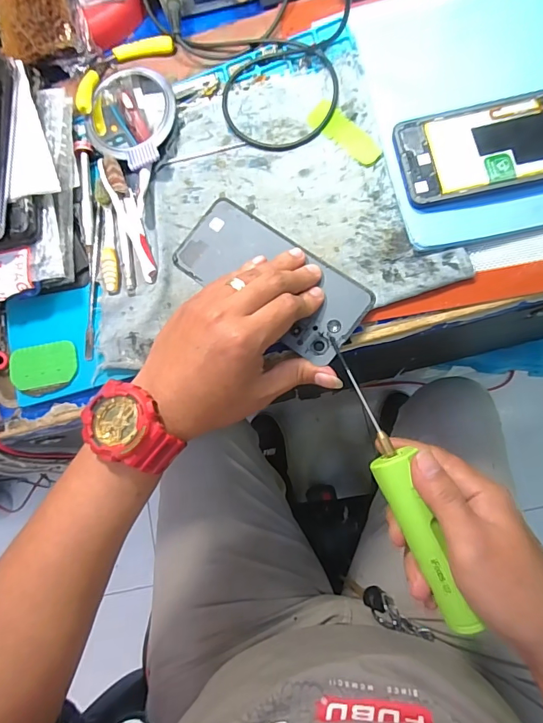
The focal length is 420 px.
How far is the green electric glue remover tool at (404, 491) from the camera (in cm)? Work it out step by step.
Edge pixels: (338, 346), (440, 613)
Actual span parallel to the image plane ≈ 19.6 cm
Apparent span = sqrt((440 - 338)^2 + (613 - 346)^2) = 286 px
Depth = focal length * actual span / apparent span = 420 * 19.6 / 286 = 28.8 cm
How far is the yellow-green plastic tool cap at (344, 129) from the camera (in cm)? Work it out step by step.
Edge pixels: (313, 109), (379, 159)
Actual span parallel to the image plane ≈ 6.8 cm
Apparent span = sqrt((379 - 313)^2 + (159 - 109)^2) = 83 px
Depth = focal length * actual span / apparent span = 420 * 6.8 / 83 = 34.4 cm
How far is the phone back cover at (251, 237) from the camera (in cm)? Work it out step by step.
Edge pixels: (191, 230), (351, 336)
Actual span parallel to the image plane ≈ 15.1 cm
Apparent span = sqrt((351 - 191)^2 + (336 - 230)^2) = 192 px
Depth = focal length * actual span / apparent span = 420 * 15.1 / 192 = 33.0 cm
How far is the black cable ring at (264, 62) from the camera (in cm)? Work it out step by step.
Edge pixels: (221, 98), (339, 98)
Actual span parallel to the image plane ≈ 9.8 cm
Apparent span = 339 - 221 = 118 px
Depth = focal length * actual span / apparent span = 420 * 9.8 / 118 = 34.9 cm
